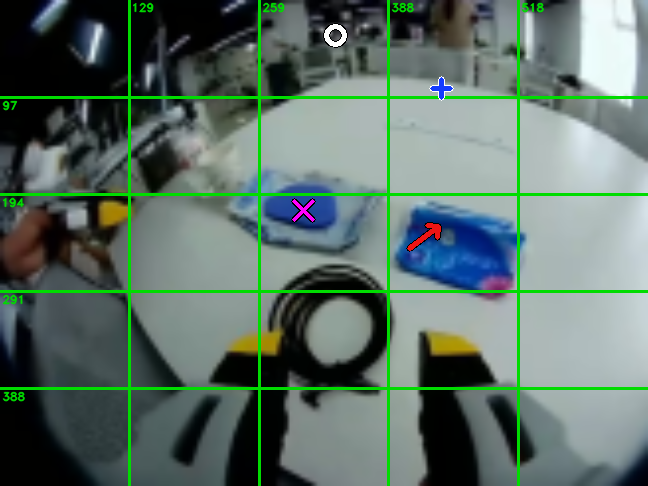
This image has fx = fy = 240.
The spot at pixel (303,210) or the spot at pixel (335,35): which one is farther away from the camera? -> the spot at pixel (335,35)
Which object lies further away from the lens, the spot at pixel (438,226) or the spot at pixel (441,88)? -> the spot at pixel (441,88)
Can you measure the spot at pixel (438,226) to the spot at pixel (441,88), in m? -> 0.774 meters
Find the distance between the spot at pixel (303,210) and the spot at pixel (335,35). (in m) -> 3.649 meters
